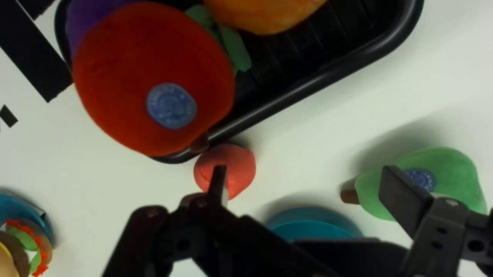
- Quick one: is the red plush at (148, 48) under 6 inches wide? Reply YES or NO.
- YES
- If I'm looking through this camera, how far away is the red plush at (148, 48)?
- 4.9 inches
